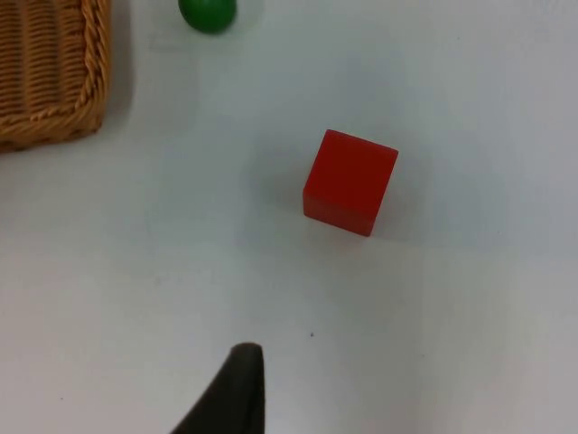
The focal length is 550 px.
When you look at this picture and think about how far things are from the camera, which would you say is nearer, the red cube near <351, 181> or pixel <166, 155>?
The red cube near <351, 181>.
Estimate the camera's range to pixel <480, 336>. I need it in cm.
36.0 centimetres.
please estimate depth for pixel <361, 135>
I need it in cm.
40.7 centimetres.
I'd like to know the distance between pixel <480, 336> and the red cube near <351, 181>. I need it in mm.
132 millimetres.
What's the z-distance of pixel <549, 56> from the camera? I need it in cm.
42.1 centimetres.
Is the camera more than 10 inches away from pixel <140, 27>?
Yes.
